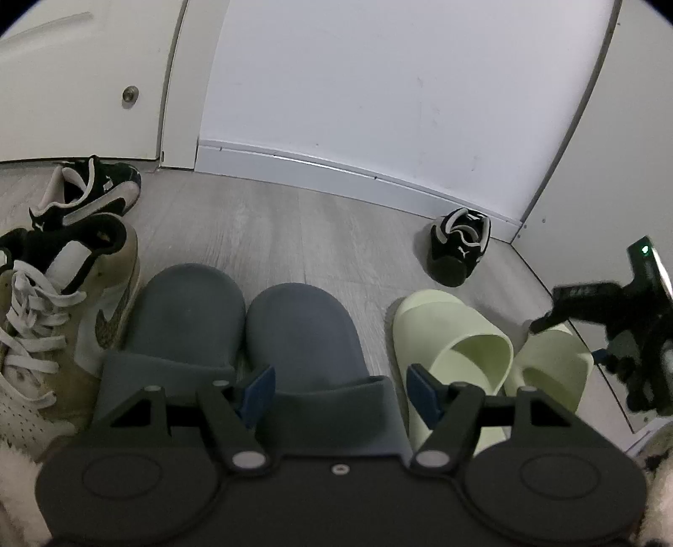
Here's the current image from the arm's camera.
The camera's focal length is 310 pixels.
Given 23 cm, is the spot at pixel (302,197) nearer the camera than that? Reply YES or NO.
NO
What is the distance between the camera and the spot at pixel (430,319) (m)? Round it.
Maybe 0.31 m.
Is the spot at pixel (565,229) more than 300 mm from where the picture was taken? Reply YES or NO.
YES
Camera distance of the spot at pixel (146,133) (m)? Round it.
0.41 m.
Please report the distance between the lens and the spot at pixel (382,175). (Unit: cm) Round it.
I'd estimate 56 cm.
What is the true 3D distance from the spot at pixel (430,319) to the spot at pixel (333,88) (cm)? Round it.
Estimated: 40 cm.
